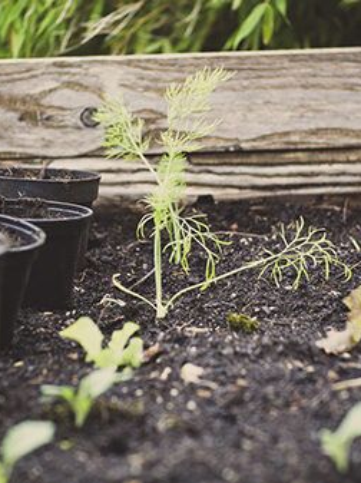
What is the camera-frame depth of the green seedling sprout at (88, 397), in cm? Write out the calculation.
Edges: (74, 425), (131, 369)
Physical size across the line of sight ~ 4.6 cm
Apparent size = sqrt((131 - 74)**2 + (425 - 369)**2) = 80 px
Focal length ~ 1280 px
Depth = focal length * physical size / apparent size = 1280 * 4.6 / 80 = 73.6 cm
